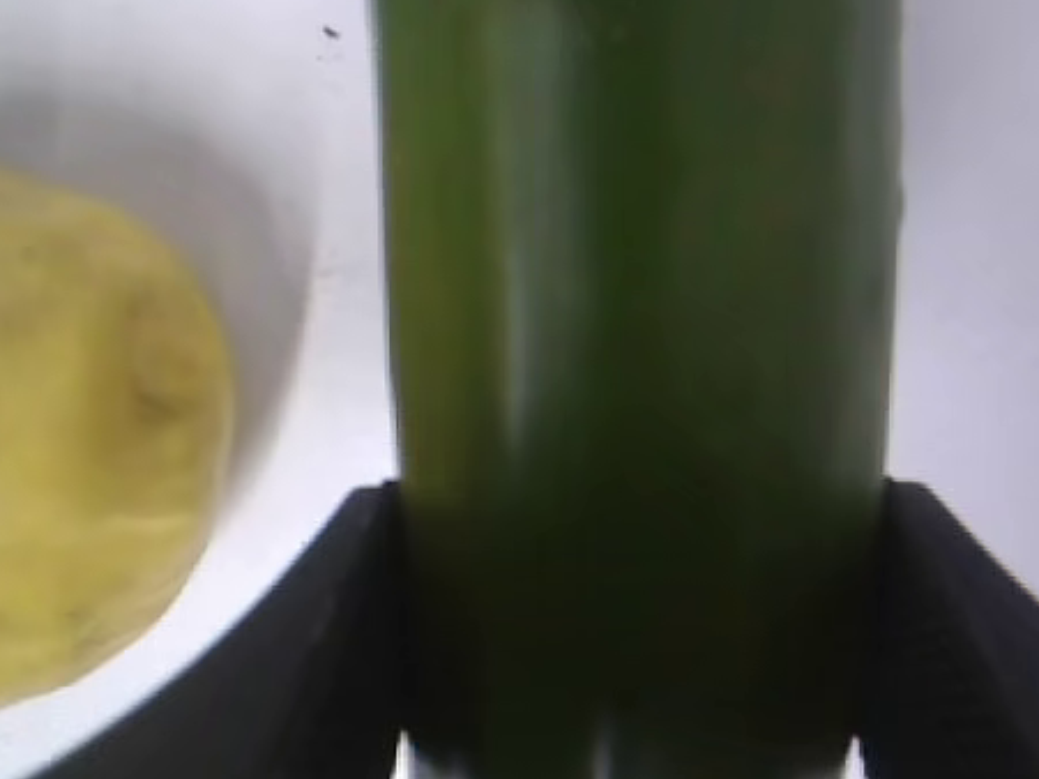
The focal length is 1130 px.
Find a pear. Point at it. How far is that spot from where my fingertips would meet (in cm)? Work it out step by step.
Where the fingertips would meet: pixel (634, 549), depth ≈ 12.1 cm
Pear: pixel (42, 450), depth ≈ 13.1 cm
Ahead = object depth - fingertip depth = 13.1 - 12.1 = 1.0 cm
Right of the fingertips ≈ -6.8 cm
Down from the fingertips ≈ -1.0 cm
Total distance = sqrt(ahead^2 + right^2 + down^2) = sqrt(1.0^2 + (-6.8)^2 + (-1.0)^2) = 6.9 cm
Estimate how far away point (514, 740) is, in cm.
10.0
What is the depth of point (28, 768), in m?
0.194
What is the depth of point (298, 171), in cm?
17.8
